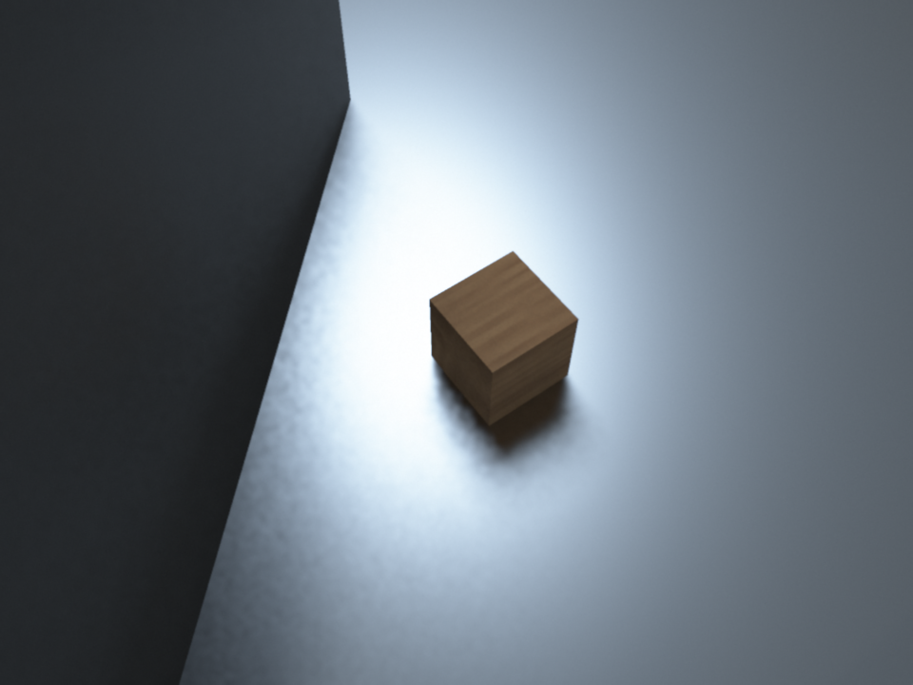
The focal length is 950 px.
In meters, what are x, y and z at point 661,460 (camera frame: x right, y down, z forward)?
(0.054, 0.031, 0.253)

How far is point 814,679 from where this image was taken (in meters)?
0.222

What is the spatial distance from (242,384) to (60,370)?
3.80 inches

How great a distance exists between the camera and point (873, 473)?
0.251 metres

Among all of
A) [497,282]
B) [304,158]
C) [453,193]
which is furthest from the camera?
[453,193]

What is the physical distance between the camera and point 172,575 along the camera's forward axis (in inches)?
8.19

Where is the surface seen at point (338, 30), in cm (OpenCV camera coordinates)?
(-3.7, -9.8, 29.9)

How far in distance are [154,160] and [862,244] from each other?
217 millimetres

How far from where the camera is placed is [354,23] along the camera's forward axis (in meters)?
0.351

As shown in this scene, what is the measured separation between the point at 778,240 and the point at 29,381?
0.748 feet

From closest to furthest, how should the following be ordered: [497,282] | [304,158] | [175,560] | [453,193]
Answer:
1. [175,560]
2. [497,282]
3. [304,158]
4. [453,193]

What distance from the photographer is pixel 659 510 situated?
0.246m

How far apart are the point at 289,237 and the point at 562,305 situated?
3.20 inches

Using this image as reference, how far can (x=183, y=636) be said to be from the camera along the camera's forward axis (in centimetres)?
22.0

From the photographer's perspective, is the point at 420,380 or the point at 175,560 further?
the point at 420,380

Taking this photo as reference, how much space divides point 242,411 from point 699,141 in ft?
0.578

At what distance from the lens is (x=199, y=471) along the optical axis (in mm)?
217

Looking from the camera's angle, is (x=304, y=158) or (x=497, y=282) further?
(x=304, y=158)

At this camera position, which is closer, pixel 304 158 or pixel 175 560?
pixel 175 560

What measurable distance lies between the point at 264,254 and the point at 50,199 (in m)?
0.111

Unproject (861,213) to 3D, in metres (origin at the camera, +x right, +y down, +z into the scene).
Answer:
(0.128, -0.041, 0.301)

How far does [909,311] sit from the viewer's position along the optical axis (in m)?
0.280

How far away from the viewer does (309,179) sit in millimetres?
285
